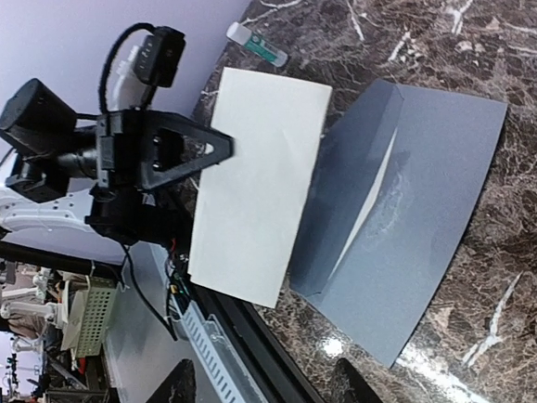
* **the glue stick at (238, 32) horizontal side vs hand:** Left.
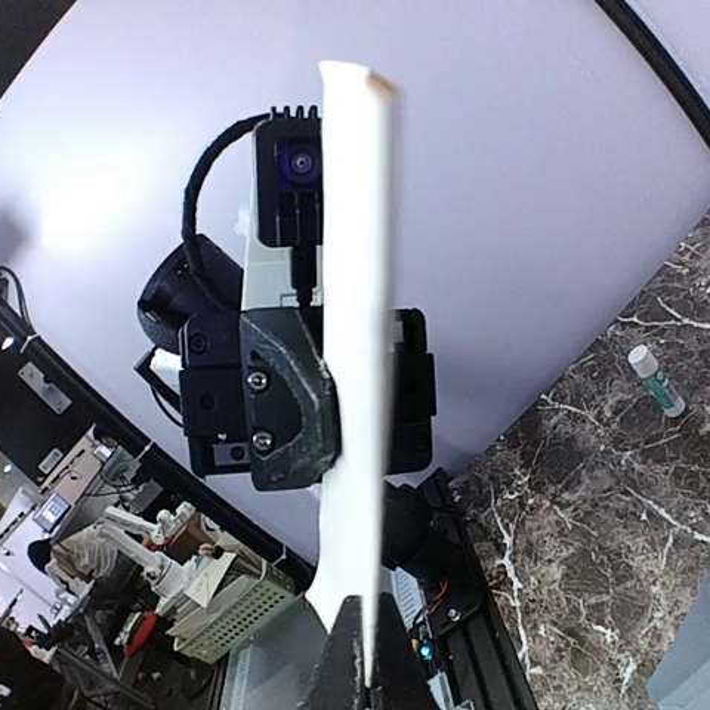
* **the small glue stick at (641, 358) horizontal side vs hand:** Right.
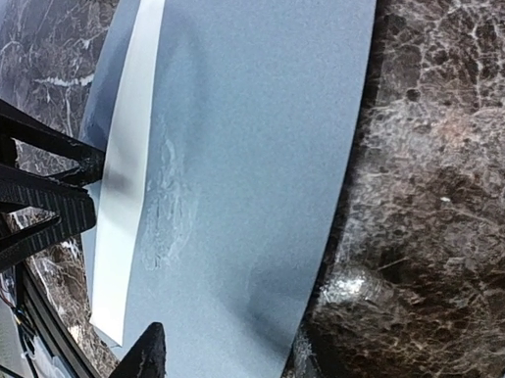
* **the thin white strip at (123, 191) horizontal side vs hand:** Left.
